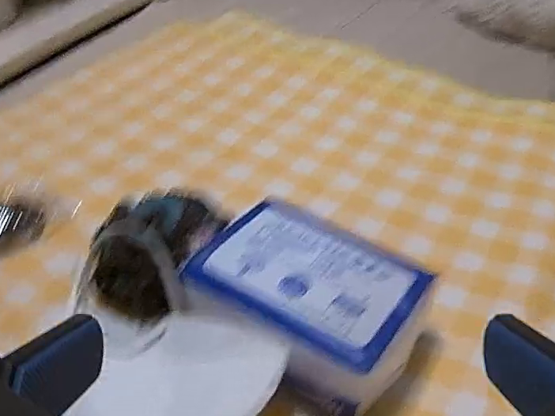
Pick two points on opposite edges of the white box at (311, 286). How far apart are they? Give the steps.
Actual size: about 12.4 cm
Edges: (234, 222), (405, 365)
Size in the image = sqrt((405 - 234)^2 + (365 - 222)^2) = 223 px
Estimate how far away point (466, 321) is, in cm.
34.8
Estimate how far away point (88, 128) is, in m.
0.51
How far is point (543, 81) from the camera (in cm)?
61.6
